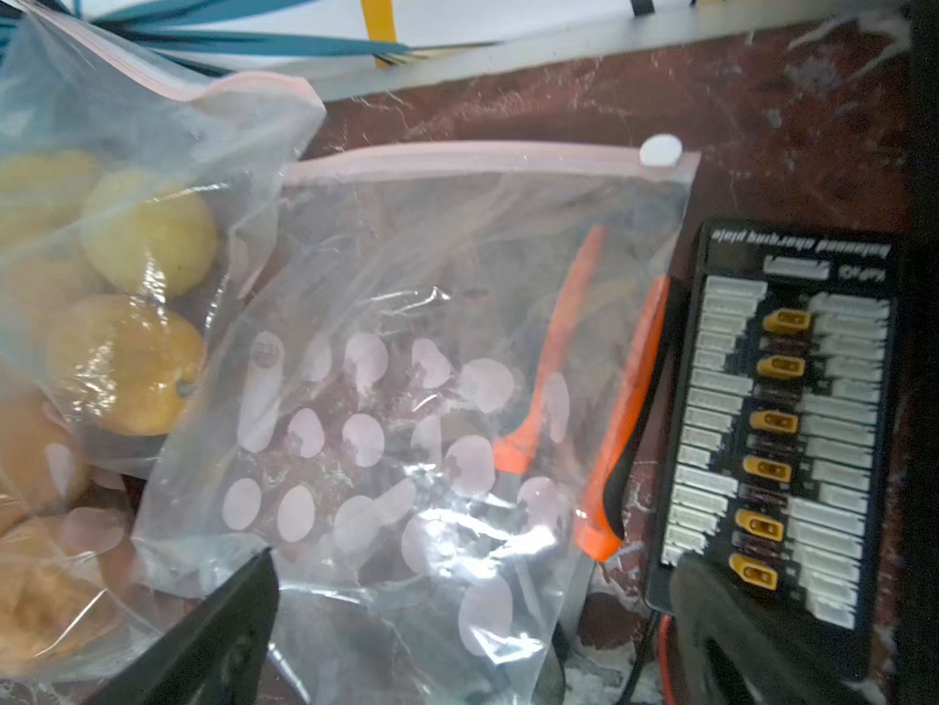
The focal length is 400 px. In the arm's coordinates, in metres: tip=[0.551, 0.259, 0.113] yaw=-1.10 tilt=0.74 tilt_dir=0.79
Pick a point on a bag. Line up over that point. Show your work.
Bag: pixel (389, 442)
Going straight down, the gripper lands at: (522, 522)
Gap right in the picture ≈ -0.070 m
Gap up in the picture ≈ 0.031 m
Picture right, in the arm's axes = (cos(yaw), sin(yaw)) = (cos(-1.10), sin(-1.10)) = (0.454, -0.891)
Picture up, in the arm's axes = (-sin(yaw), cos(yaw)) = (0.891, 0.454)
Move = gap right * picture right + gap up * picture up = -0.070 * (0.454, -0.891) + 0.031 * (0.891, 0.454) = (-0.004, 0.076) m
Target = tip + move = (0.551, 0.259) + (-0.004, 0.076) = (0.547, 0.335) m
Distance to move = sqrt((-0.004)^2 + 0.076^2) = 0.076 m
Lined up to begin with (within 0.02 m)? 0.076 >= 0.02, so no
